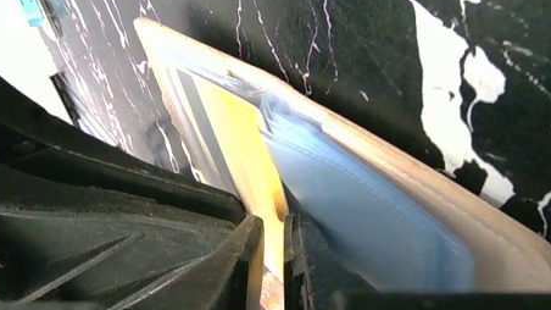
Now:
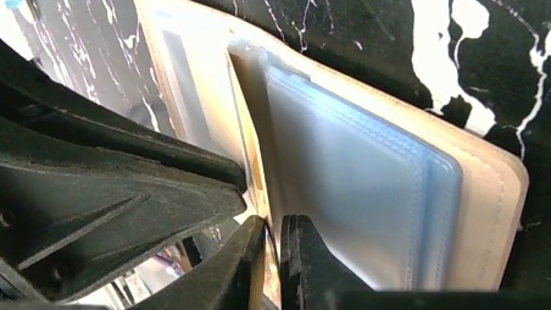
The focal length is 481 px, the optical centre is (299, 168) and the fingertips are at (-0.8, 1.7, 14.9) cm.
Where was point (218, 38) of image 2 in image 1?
[220, 79]
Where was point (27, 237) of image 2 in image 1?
[23, 276]
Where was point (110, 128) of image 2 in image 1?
[105, 164]
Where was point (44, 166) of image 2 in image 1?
[33, 211]
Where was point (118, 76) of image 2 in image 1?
[133, 98]
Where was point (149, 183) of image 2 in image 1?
[143, 223]
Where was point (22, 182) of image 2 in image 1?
[14, 224]
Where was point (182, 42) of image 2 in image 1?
[187, 76]
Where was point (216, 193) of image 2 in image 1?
[213, 231]
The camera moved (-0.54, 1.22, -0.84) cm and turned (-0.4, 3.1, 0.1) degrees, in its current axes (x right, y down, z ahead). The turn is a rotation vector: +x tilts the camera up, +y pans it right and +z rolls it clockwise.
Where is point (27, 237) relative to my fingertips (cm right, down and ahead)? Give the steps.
Match in image 1: (23, 276)
Lens distortion: small
Without the rotation = (23, 276) rotated by (0.4, -3.1, -0.1) degrees = (-12, 277)
Shift in y = 277 - 237 = 40 px
Pixels from centre = 277 - 168 = 109 px
Depth = (focal length * move down - pixels from centre * move ahead) / shift = (481 * 1.22 - 109 * (-0.84)) / 40 = (586.82 - (-91.56)) / 40 = 678.38 / 40 = 17.0 cm
Right of the camera = (x - centre x) * depth / focal length = (27 - 299) * 17.0 / 481 = -9.6 cm
Down from the camera = (y - centre y) * depth / focal length = (237 - 168) * 17.0 / 481 = 2.4 cm
Offset = (right, down, depth) - fingertips = (-9.6, 2.4, 17.0) - (-0.8, 1.7, 14.9) = (-8.8, 0.7, 2.1) cm
Would the fingertips close on that exact spot? no
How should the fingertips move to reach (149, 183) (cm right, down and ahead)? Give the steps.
Match in image 1: (143, 223)
Lens distortion: small
Without the rotation = (143, 223) rotated by (0.4, -3.1, -0.1) degrees = (114, 221)
Shift in y = 221 - 183 = 38 px
Pixels from centre = 221 - 168 = 53 px
Depth = (focal length * move down - pixels from centre * move ahead) / shift = (481 * 1.22 - 53 * (-0.84)) / 38 = (586.82 - (-44.52)) / 38 = 631.34 / 38 = 16.6 cm
Right of the camera = (x - centre x) * depth / focal length = (149 - 299) * 16.6 / 481 = -5.2 cm
Down from the camera = (y - centre y) * depth / focal length = (183 - 168) * 16.6 / 481 = 0.5 cm
Offset = (right, down, depth) - fingertips = (-5.2, 0.5, 16.6) - (-0.8, 1.7, 14.9) = (-4.4, -1.2, 1.7) cm
Would the fingertips close on that exact spot? no
